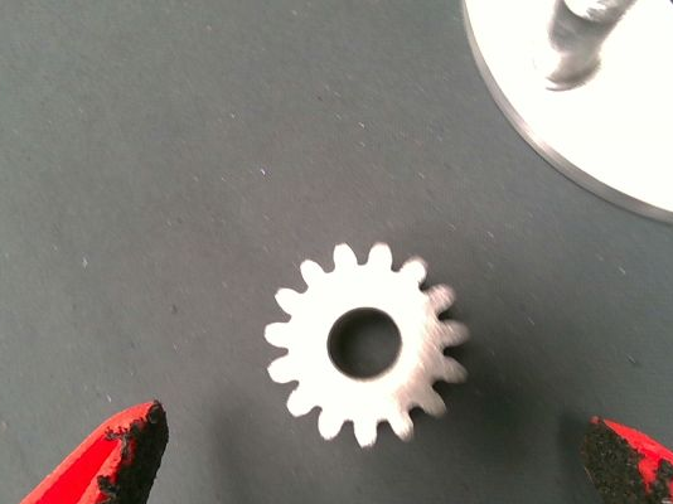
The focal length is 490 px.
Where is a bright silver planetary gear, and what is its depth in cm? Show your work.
Location: (366, 402)
Endpoints: (366, 263), (366, 446)
Size in pixels = 446 - 263 = 183 px
Real size ≈ 3.8 cm
Distance = focal length · real size / size in pixels = 490 · 3.8 / 183 = 10.2 cm
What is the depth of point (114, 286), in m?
0.133
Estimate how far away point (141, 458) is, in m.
0.085
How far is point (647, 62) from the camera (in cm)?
11.3
